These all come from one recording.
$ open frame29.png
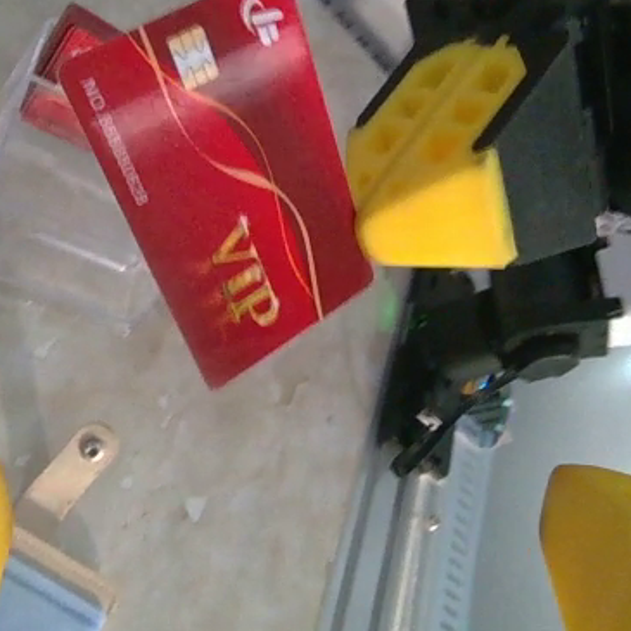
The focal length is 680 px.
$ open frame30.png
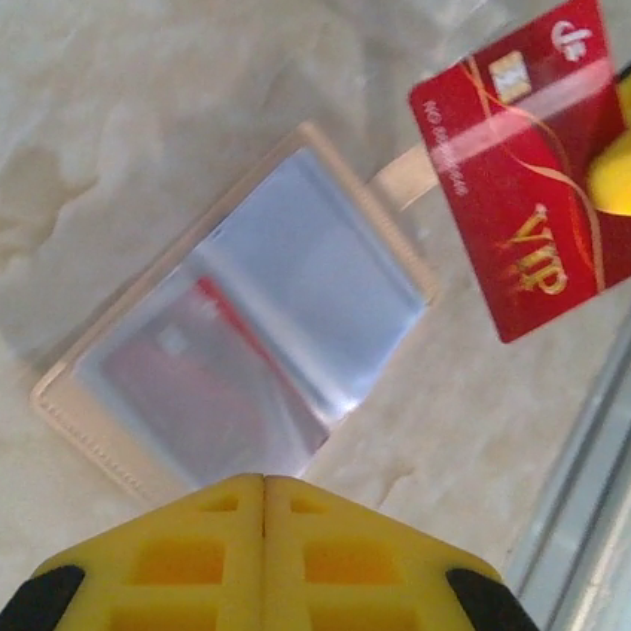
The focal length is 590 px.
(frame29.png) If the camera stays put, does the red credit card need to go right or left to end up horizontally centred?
right
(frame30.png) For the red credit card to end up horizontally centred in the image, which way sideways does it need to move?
left
